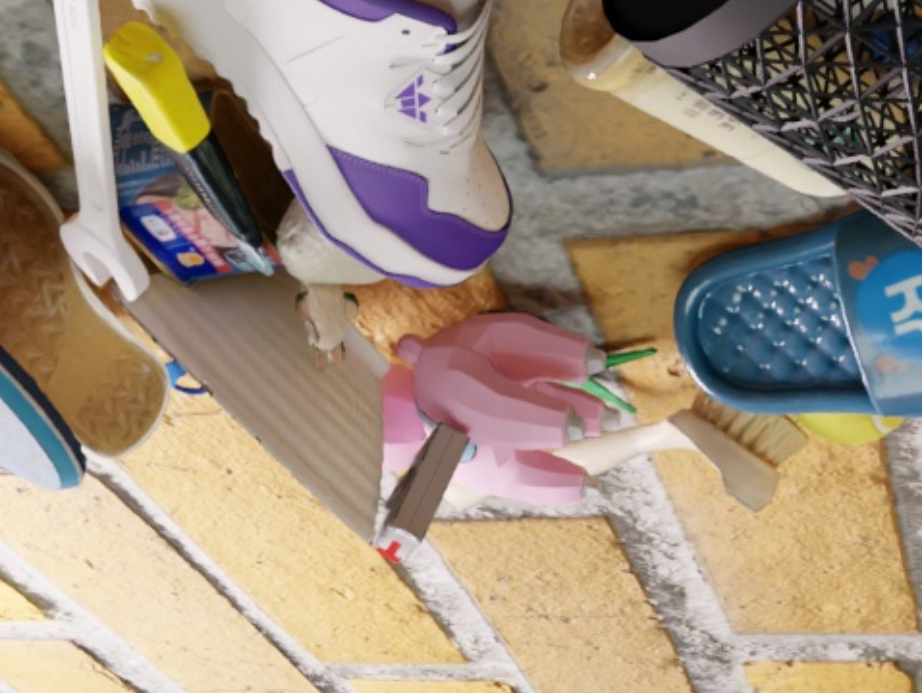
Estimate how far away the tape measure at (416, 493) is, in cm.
86.4
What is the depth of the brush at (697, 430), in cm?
95.8
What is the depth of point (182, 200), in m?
0.758
